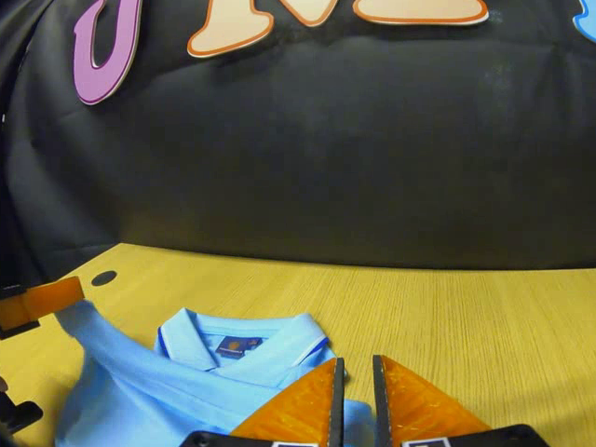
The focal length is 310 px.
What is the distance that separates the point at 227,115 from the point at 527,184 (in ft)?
1.232

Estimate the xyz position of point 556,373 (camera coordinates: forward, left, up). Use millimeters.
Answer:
(151, -215, -153)

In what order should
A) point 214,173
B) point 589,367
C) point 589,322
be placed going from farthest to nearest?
point 214,173, point 589,322, point 589,367

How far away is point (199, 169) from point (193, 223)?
10.5cm

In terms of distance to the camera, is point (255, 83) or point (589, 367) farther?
point (255, 83)

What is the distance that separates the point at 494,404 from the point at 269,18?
1.630 ft

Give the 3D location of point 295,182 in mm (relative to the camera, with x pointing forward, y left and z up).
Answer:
(363, 4, 58)

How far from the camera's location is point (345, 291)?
1.132 ft

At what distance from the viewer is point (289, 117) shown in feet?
1.070

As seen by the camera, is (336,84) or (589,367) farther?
(336,84)

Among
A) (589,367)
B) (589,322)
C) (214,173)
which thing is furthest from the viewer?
(214,173)

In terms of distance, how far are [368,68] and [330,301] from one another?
30.0cm

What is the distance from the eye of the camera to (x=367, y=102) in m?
0.289

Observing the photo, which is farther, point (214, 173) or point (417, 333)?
point (214, 173)

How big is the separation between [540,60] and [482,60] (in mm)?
74

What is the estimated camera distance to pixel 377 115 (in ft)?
0.958

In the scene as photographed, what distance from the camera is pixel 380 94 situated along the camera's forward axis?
0.280 m

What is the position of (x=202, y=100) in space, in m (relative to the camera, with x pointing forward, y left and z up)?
(0.349, 0.134, 0.182)

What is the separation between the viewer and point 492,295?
28.0 cm

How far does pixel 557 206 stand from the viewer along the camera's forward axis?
25.5 cm

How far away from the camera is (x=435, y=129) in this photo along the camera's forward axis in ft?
0.909

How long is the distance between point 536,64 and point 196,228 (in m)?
0.529

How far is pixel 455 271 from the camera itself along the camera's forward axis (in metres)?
0.341
